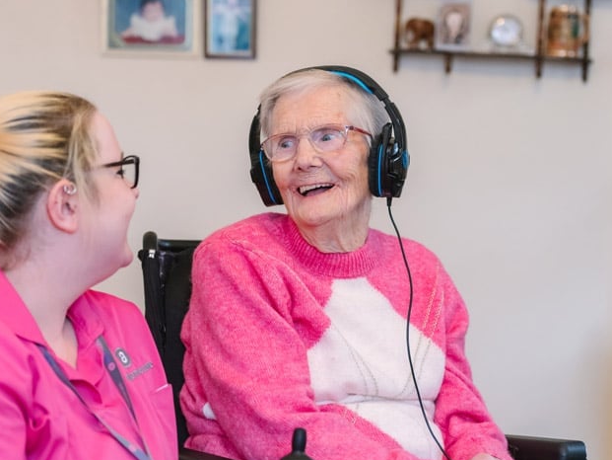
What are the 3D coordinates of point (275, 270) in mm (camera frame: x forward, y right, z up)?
(1895, -57, -77)

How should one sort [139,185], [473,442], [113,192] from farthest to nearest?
[139,185], [473,442], [113,192]

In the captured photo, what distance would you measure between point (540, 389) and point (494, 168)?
2.17 ft

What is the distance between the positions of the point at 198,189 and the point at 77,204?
1.34 meters

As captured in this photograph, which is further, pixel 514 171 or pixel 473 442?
pixel 514 171

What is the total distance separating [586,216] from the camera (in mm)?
2957

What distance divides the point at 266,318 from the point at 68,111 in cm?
57

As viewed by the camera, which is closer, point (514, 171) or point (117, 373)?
point (117, 373)

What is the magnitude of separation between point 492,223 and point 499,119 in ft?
0.97

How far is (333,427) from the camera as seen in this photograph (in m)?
1.78

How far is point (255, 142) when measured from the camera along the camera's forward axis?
2.03 metres

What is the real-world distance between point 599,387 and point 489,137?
2.64ft

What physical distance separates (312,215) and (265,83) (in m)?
0.94

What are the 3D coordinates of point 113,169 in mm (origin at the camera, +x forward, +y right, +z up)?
(1522, -288, 91)

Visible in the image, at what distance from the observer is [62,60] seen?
2746 mm

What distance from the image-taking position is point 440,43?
280 cm

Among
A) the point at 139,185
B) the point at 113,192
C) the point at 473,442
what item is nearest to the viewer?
the point at 113,192

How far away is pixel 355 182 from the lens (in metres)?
1.99

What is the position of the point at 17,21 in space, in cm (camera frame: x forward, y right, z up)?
(274, -78, 56)

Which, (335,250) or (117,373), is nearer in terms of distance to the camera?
(117,373)

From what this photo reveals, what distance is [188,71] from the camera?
2777 mm

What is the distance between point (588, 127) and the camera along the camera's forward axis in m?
2.94

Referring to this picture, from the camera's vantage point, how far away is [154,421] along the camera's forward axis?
1.60 m
